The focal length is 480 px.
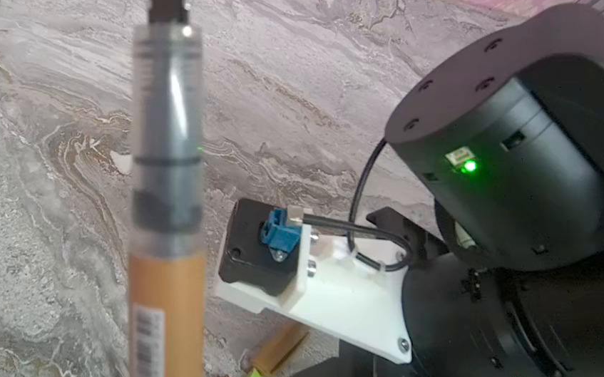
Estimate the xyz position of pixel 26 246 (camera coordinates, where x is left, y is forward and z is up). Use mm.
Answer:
(173, 274, -36)

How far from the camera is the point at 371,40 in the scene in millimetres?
600

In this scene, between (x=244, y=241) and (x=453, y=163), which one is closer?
(x=453, y=163)

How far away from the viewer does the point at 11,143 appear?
295 mm

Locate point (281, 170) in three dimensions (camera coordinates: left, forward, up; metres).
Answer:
(0.021, 0.425, 0.015)

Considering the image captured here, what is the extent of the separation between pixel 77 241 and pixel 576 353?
0.254 meters

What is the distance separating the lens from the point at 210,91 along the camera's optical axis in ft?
1.385

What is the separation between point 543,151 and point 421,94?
0.049 meters

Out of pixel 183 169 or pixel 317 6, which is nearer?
pixel 183 169

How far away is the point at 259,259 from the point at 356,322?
0.171ft

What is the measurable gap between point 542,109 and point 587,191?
2.9cm

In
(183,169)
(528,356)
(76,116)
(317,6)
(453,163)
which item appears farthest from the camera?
(317,6)

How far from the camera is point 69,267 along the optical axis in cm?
28.5

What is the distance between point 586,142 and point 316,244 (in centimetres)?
11.0

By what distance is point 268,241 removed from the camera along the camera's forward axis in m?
0.230

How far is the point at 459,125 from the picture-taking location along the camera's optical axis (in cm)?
17.5

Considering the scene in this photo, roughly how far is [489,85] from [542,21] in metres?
0.029

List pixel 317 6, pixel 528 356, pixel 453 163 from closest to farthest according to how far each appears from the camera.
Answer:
pixel 453 163
pixel 528 356
pixel 317 6

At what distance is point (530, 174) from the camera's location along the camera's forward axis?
0.179 meters

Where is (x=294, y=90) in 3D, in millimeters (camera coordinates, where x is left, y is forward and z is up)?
(11, 483, 91)

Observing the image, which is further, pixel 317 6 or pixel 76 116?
pixel 317 6

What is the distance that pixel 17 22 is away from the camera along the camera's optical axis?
339mm

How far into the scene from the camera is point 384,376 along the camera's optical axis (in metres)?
0.245
